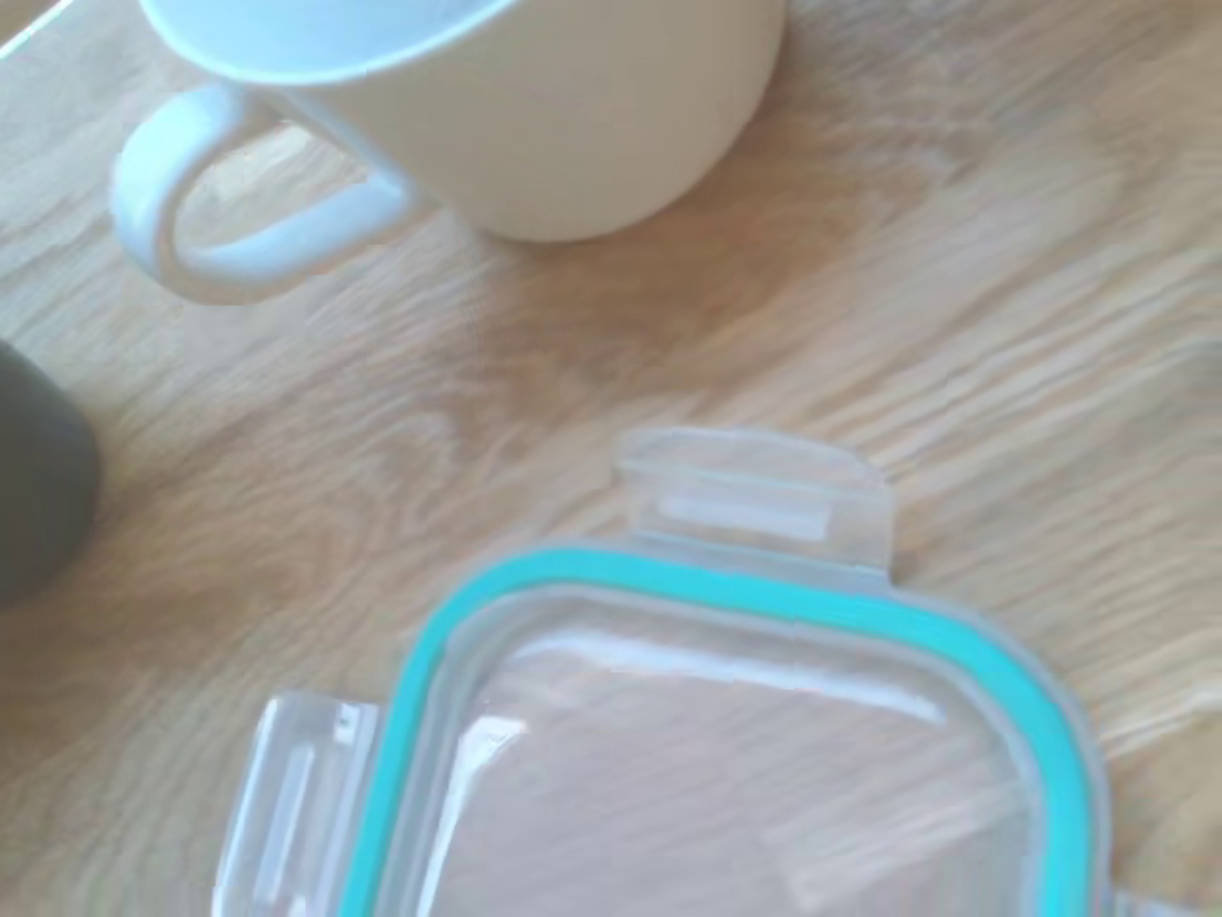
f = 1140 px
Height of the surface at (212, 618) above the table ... 0 millimeters
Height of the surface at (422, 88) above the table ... 75 millimeters
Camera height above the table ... 205 millimeters
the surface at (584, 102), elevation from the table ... 52 millimeters
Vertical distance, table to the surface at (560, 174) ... 35 millimeters
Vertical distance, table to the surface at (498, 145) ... 52 millimeters
